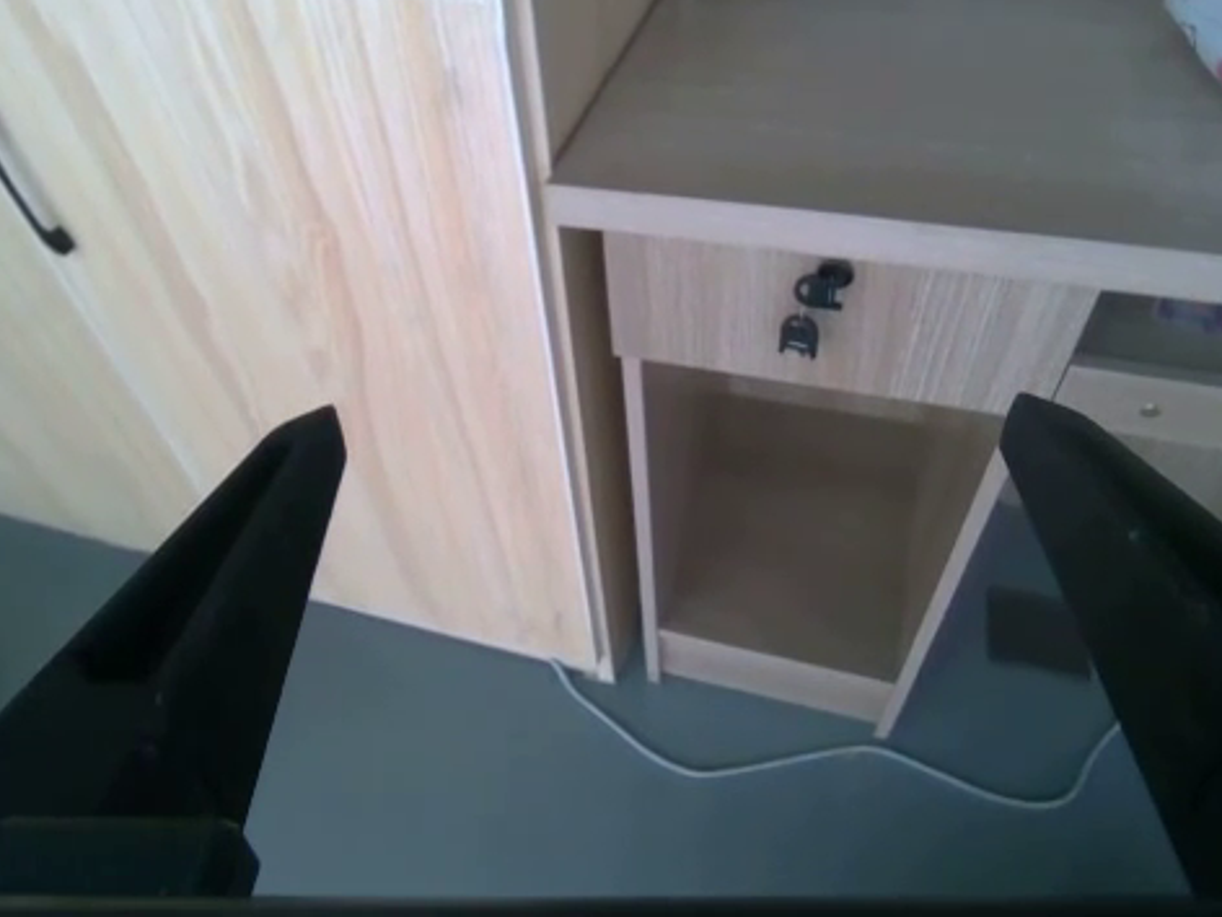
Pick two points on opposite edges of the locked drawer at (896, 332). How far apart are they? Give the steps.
Physical size ≈ 28.9 cm
Endpoints: (610, 297), (1070, 354)
Size in pixels = √((1070 - 610)² + (354 - 297)²) = 464 px
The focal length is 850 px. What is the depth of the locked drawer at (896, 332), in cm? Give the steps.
Distance = focal length × physical size / size in pixels = 850 × 28.9 / 464 = 52.9 cm
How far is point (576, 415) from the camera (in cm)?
66.6
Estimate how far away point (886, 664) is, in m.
0.91
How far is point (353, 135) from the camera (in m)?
0.51
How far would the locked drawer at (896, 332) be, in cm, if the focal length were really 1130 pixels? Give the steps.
Distance = focal length × physical size / size in pixels = 1130 × 28.9 / 464 = 70.4 cm
